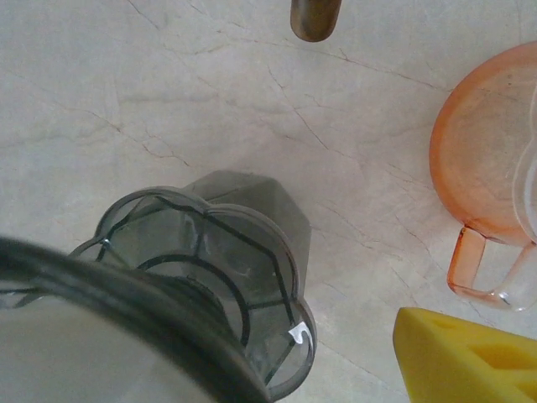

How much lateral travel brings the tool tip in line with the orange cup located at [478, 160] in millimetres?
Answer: right 116
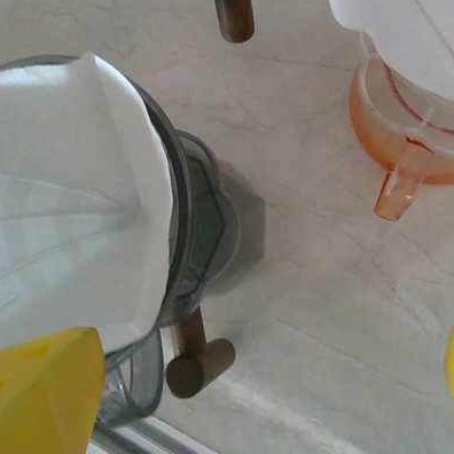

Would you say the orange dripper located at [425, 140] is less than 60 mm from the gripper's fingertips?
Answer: No.
